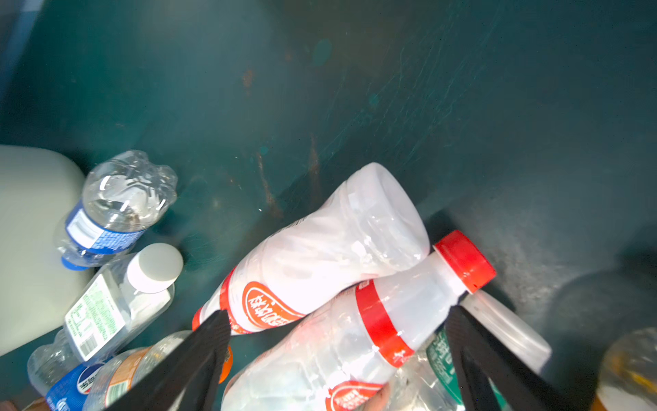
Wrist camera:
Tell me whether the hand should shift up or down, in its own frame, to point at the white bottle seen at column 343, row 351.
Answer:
down
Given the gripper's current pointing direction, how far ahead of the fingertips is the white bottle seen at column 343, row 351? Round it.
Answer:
2 cm
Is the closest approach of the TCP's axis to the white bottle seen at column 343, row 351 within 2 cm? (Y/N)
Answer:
N
